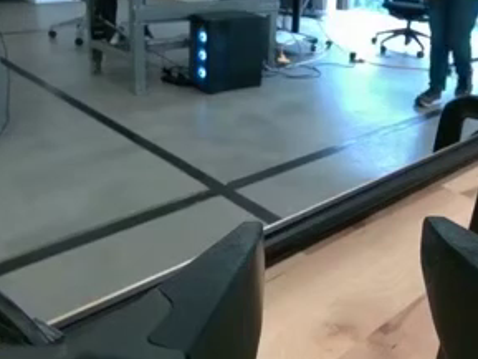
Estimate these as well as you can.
[INFO] estimated width of the computer tower at (229, 33) (metres): 0.5
[INFO] depth at the computer tower at (229, 33) (metres): 3.4
